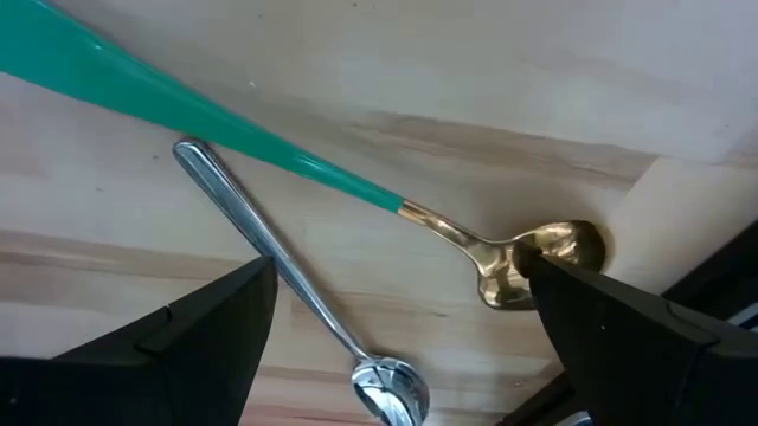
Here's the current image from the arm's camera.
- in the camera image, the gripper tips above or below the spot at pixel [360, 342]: above
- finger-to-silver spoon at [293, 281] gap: 66 millimeters
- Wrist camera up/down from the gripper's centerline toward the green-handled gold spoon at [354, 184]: up
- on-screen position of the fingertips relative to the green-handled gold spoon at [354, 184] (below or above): below
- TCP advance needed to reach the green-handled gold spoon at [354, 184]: 17 millimeters
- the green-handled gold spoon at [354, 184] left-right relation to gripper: left
